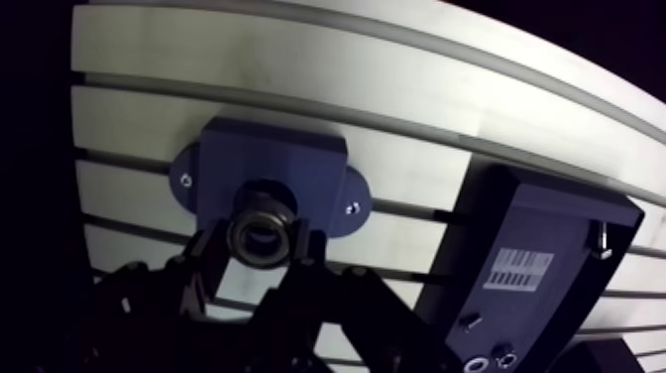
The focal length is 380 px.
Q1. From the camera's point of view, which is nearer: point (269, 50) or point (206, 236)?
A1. point (206, 236)

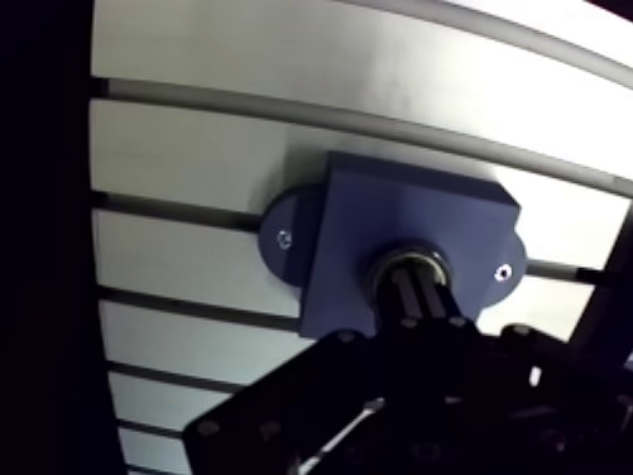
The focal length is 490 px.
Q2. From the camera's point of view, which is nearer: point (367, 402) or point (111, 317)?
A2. point (367, 402)

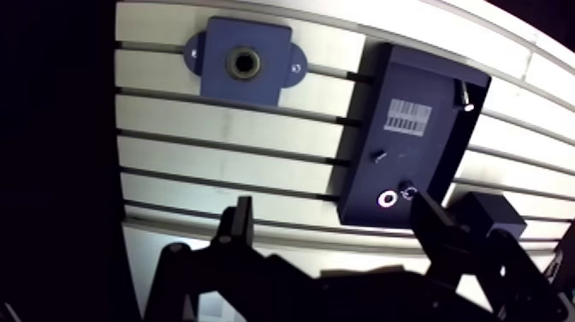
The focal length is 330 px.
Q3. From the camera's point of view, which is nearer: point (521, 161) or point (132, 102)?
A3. point (132, 102)

